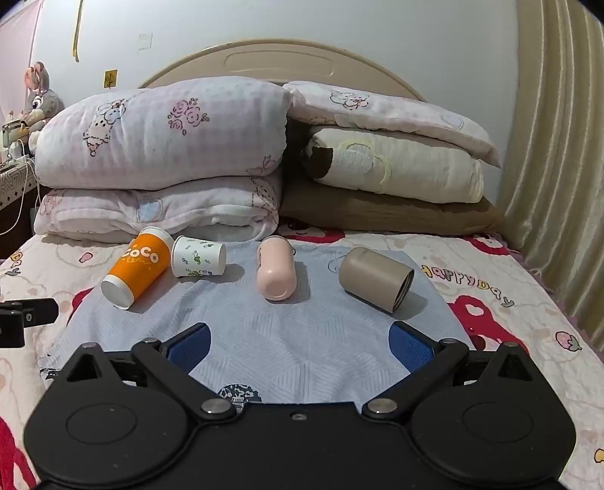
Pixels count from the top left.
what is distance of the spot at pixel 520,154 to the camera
Maybe 0.884 m.
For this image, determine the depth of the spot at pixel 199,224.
Roughly 0.554 m.
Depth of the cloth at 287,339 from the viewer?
Close to 0.360 m.
